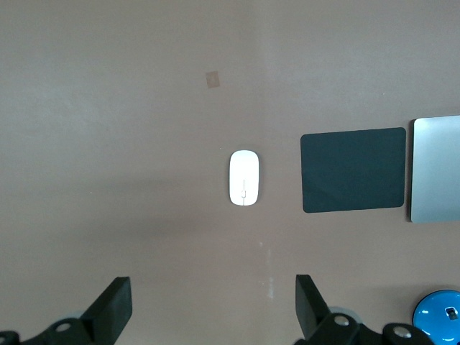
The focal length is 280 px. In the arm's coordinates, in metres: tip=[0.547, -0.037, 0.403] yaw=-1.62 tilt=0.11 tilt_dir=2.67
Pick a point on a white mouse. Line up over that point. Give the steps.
White mouse: pixel (243, 161)
Going straight down, the gripper lands at: (236, 169)
Offset right in the image: about 0.014 m
Offset up in the image: about 0.016 m
Image right, in the arm's axes = (cos(yaw), sin(yaw)) = (cos(-1.62), sin(-1.62)) = (-0.049, -0.999)
Image up, in the arm's axes = (-sin(yaw), cos(yaw)) = (0.999, -0.049)
Move = offset right * image right + offset up * image up = 0.014 * (-0.049, -0.999) + 0.016 * (0.999, -0.049) = (0.015, -0.015) m
Goal = tip + move = (0.547, -0.037) + (0.015, -0.015) = (0.562, -0.052) m
Length of the move = sqrt(0.015^2 + (-0.015)^2) = 0.021 m
Lined up before the move (within 0.02 m)? 0.021 >= 0.02, so no
